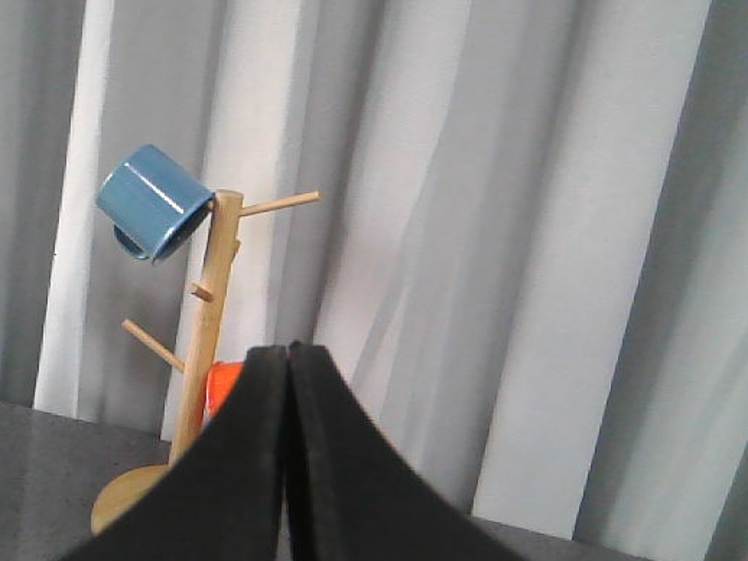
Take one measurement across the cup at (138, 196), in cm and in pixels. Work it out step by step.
True size ≈ 7.6 cm
Endpoints: (110, 174), (188, 236)
Apparent size = √((188 - 110)² + (236 - 174)²) = 100 px
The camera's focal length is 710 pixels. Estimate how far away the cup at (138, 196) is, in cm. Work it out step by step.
Depth = focal length · true size / apparent size = 710 · 7.6 / 100 = 54.0 cm
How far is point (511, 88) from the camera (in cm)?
60.4
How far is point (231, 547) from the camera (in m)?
0.061
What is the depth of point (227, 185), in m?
0.664
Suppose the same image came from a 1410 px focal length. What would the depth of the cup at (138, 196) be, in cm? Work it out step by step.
Depth = focal length · true size / apparent size = 1410 · 7.6 / 100 = 107.2 cm
